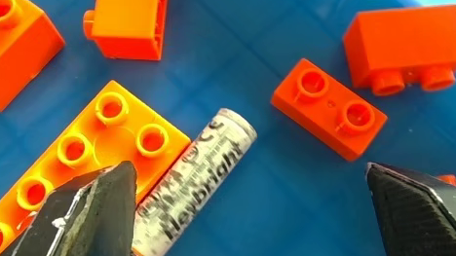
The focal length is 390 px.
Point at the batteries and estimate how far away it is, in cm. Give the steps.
Pixel: (188, 180)
Opposite edges: (168, 170), (206, 201)
Apparent size = sqrt((206 - 168)**2 + (201 - 170)**2) = 49 px
Physical size ~ 1.4 cm
Depth = focal length * physical size / apparent size = 390 * 1.4 / 49 = 11.1 cm
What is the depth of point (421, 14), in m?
0.112
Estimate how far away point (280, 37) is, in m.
0.128
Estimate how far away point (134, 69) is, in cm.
12.5
